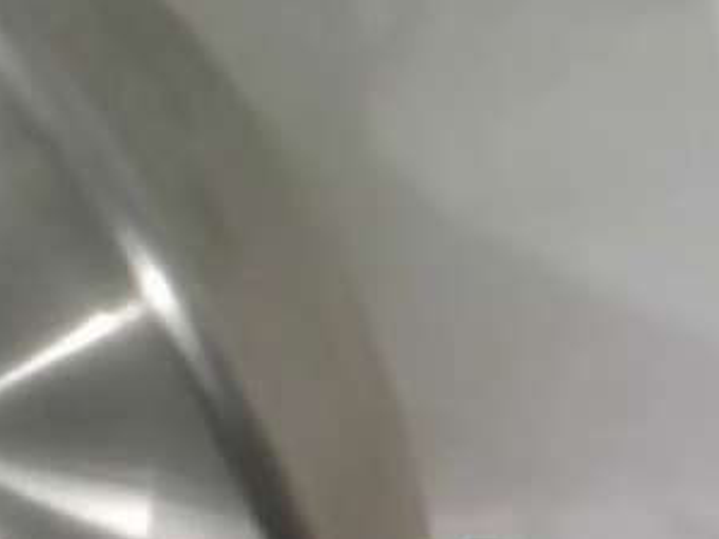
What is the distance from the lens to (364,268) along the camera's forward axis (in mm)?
247

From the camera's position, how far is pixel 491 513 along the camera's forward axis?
0.792 feet

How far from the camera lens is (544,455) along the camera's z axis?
0.234 m

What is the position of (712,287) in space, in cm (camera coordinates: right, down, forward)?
(6.2, 0.3, 21.2)

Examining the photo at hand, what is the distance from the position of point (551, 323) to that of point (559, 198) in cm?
2.4

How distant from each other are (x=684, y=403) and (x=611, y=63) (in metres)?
0.062

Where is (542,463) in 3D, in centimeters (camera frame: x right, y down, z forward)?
(3.5, 3.7, 23.4)

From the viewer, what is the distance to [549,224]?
0.226 meters

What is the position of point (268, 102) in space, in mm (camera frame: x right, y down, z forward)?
(-18, -34, 251)

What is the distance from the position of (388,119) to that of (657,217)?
56 mm

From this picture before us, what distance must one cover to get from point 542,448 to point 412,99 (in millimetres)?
71

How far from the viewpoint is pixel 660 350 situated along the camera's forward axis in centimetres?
21.9

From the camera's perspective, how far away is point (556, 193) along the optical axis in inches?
8.82

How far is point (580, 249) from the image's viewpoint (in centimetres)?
22.3

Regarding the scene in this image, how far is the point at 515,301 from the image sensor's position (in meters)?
0.232

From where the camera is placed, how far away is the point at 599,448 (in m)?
0.228

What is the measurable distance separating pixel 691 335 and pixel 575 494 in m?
0.039
